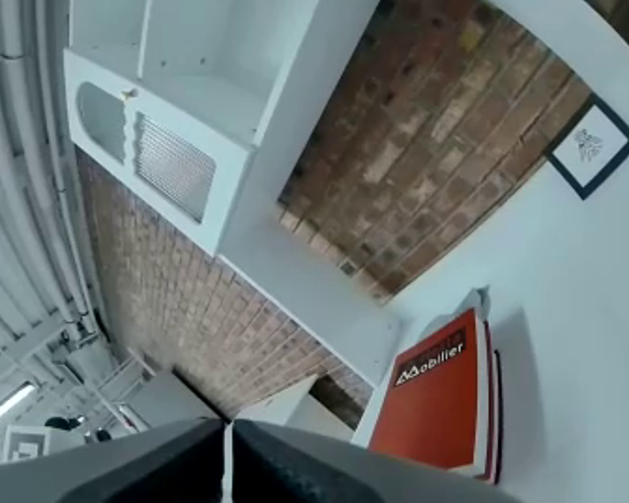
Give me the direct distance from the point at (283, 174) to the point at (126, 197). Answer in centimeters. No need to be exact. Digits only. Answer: 105
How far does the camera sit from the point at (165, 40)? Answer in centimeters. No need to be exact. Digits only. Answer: 48
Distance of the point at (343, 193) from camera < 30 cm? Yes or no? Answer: no
